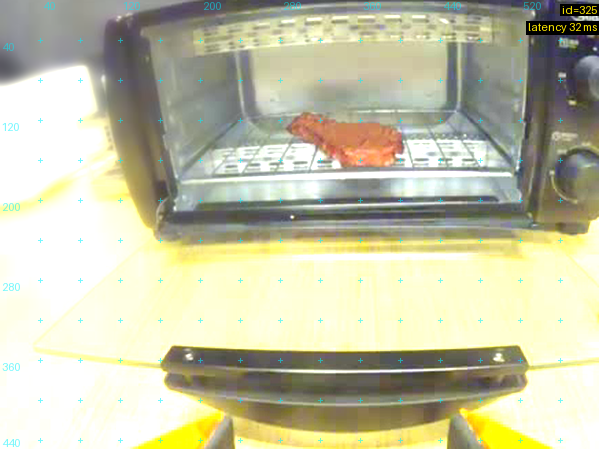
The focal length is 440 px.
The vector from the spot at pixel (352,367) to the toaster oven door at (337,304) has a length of 0.112 m.
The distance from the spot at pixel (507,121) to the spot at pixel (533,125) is 0.042 m.
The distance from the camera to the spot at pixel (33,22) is 0.604 m.
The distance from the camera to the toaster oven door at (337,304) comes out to 0.248 m.
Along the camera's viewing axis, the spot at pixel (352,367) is 0.136 m out.
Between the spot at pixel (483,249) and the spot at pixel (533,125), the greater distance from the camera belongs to the spot at pixel (483,249).
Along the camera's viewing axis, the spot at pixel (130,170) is 0.288 m out.
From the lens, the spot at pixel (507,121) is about 0.286 m away.
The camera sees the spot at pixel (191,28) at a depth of 0.261 m.
